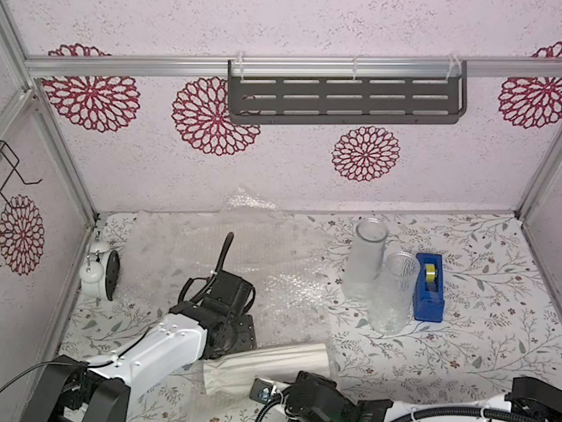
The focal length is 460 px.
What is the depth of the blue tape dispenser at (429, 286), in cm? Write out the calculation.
Actual size ≈ 15.5 cm
Endpoints: (429, 253), (429, 320)
Size in the image = 320 - 253 = 67 px
Depth = focal length * actual size / size in the image = 460 * 15.5 / 67 = 106.4 cm
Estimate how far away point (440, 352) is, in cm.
98.1
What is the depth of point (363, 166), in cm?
117.8
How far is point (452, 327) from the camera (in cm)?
101.9
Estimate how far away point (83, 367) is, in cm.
48.6
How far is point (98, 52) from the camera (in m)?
0.937
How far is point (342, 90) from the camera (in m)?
0.960
